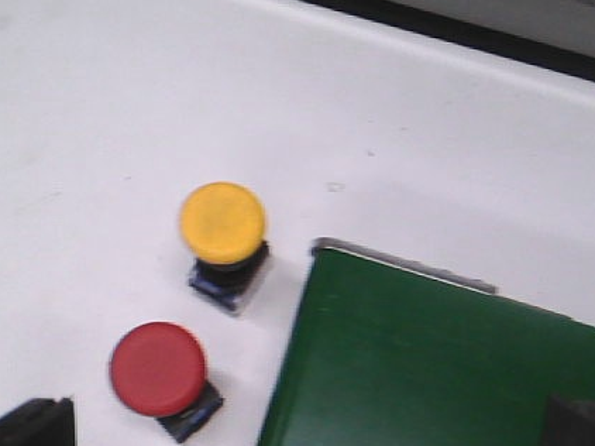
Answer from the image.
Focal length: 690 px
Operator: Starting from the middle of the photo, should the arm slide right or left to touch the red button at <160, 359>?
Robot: left
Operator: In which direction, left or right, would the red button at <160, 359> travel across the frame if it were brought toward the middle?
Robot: right
